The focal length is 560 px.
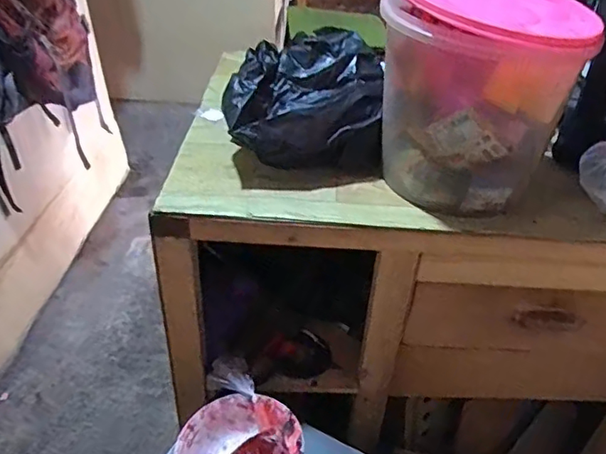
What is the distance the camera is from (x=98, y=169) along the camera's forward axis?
2.189m

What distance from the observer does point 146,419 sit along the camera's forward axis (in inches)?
67.50

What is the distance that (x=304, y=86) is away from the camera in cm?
75.4

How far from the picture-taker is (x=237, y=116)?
72.6 cm

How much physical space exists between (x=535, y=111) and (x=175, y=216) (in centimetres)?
44.8

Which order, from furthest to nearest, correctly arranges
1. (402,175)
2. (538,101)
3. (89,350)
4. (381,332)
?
(89,350)
(381,332)
(402,175)
(538,101)

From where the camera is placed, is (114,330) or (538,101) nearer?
(538,101)

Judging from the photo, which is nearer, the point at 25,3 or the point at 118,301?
the point at 25,3

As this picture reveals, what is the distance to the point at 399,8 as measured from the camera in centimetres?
64.9

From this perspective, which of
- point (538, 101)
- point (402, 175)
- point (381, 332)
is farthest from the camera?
point (381, 332)

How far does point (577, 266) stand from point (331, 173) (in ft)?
1.165

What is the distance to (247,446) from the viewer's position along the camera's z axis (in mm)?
724

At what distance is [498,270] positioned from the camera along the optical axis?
2.369 feet

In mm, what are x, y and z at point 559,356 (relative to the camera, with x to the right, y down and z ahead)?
(402, 203, 835)

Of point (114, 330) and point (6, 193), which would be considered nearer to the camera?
point (6, 193)

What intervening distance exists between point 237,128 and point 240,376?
1.085ft

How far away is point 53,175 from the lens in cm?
191.9

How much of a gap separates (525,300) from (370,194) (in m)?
0.267

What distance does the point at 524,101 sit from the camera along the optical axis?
59.4 cm

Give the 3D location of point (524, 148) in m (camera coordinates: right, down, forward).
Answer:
(0.267, -0.094, 0.645)

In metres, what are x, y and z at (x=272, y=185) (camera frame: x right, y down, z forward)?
(-0.041, -0.056, 0.763)

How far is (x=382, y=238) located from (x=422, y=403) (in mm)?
432

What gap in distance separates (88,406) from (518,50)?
63.18 inches
